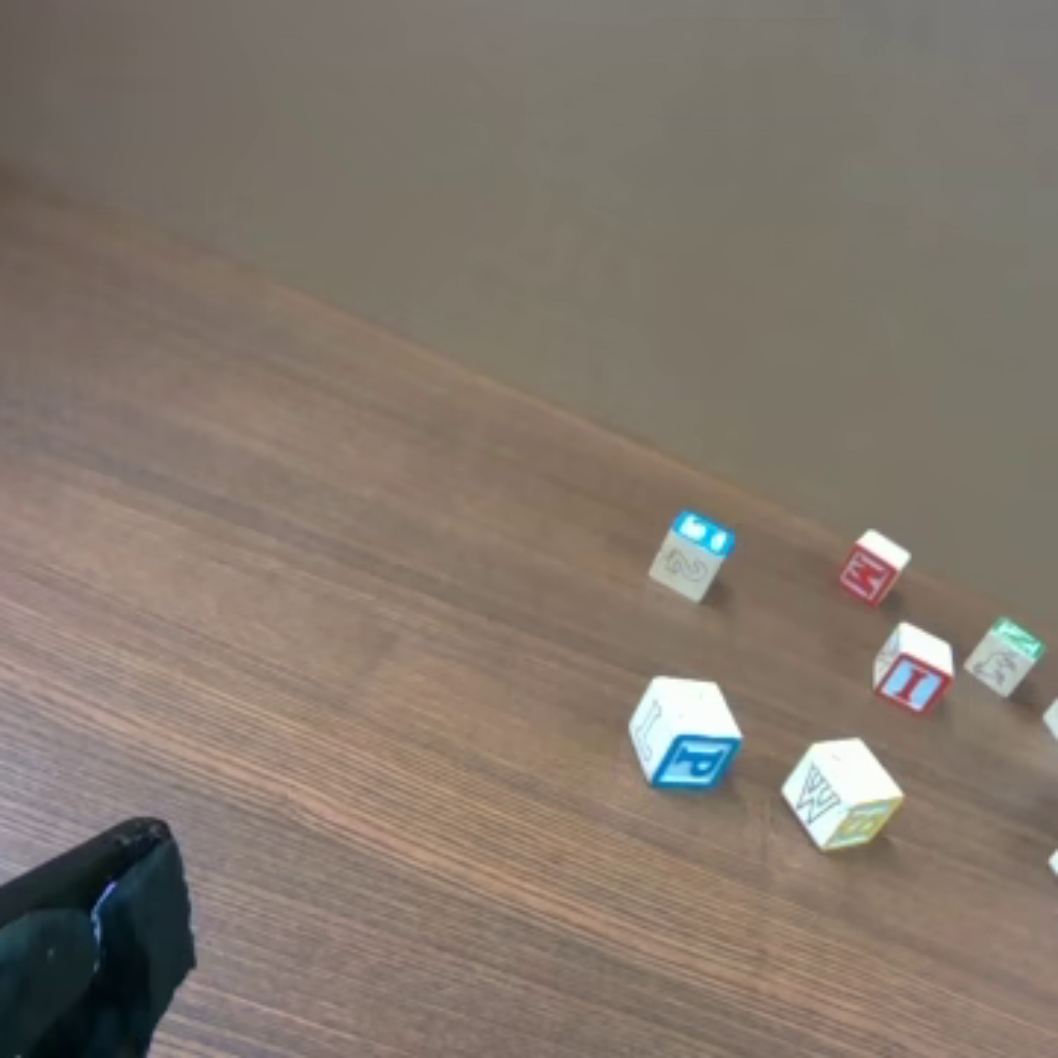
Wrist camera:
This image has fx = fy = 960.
Check this for me: is the pale cube at pixel <683, 730> narrower than 3 cm?
a: Yes
b: No
-> b
Quick check: is the white cube at pixel <839, 789> less than 6 cm wide?
a: No
b: Yes
-> b
The pale cube at pixel <683, 730> needs to end up where the white cube at pixel <839, 789> is; how far left/right, up/down and forward/back should it go by the camera's axes?
a: right: 6.0 cm, then up: 2.5 cm, then forward: 1.1 cm
b: right: 6.0 cm, then down: 2.5 cm, then forward: 1.1 cm
c: left: 6.0 cm, then down: 2.5 cm, then forward: 1.1 cm
d: left: 6.0 cm, then up: 2.5 cm, then forward: 1.1 cm
-> b
